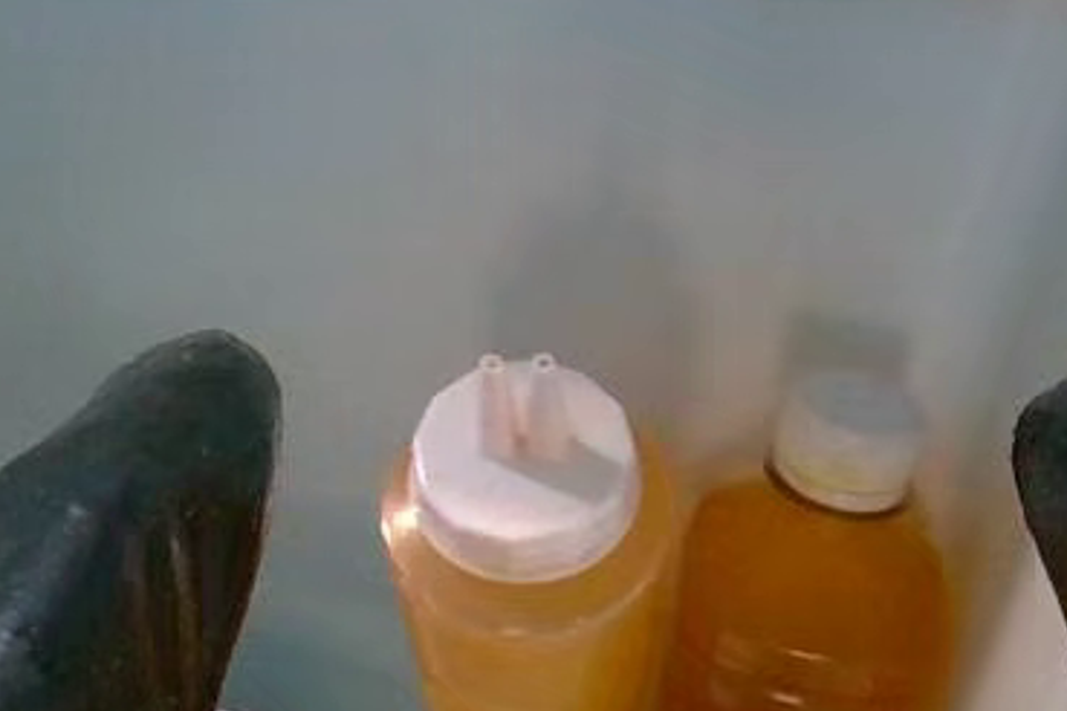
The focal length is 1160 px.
Question: Suppose the robot wants the plain white cap near (848,440) to leave its view as fast as possible. Should it rotate the camera left or right?
Answer: left

Question: Starting above the white nozzle cap near (521,478), does the gripper need to move right in the image to reach the plain white cap near (848,440)?
Answer: yes

